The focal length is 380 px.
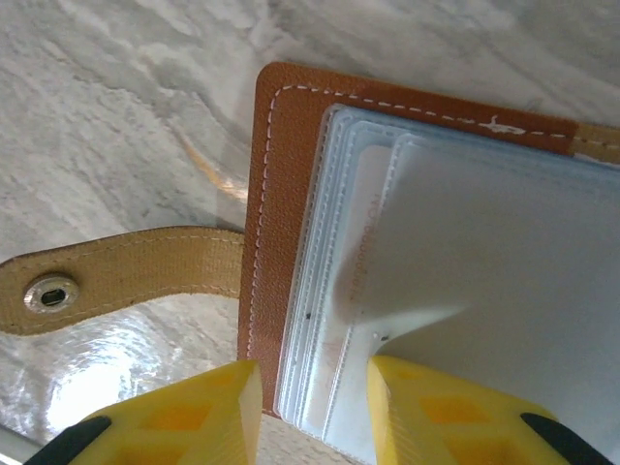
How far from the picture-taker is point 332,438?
0.362ft

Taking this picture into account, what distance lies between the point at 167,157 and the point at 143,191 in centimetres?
1.3

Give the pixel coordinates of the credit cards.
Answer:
[363, 243]

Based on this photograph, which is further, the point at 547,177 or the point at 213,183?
the point at 213,183

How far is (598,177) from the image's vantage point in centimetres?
6.5

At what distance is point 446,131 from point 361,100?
1.7cm

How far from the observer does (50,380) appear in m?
0.159

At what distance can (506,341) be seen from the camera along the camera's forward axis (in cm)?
8.1

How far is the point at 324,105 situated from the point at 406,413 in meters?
0.058

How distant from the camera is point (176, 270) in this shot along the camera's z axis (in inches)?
3.98

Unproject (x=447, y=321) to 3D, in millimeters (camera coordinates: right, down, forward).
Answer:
(30, 19, 83)

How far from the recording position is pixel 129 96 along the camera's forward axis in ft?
0.290

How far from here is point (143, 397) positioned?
0.233ft

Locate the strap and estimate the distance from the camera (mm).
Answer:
(127, 272), 96 mm

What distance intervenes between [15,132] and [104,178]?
0.094 feet

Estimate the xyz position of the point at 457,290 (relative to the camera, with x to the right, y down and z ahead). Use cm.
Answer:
(3.1, 1.2, 7.9)

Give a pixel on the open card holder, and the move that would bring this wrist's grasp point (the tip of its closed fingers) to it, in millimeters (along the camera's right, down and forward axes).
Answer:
(282,194), offset (-8, -44, -9)

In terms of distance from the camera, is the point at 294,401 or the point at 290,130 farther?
the point at 294,401

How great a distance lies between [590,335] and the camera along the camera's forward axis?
0.076m

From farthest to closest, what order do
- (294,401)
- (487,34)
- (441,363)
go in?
(294,401)
(441,363)
(487,34)
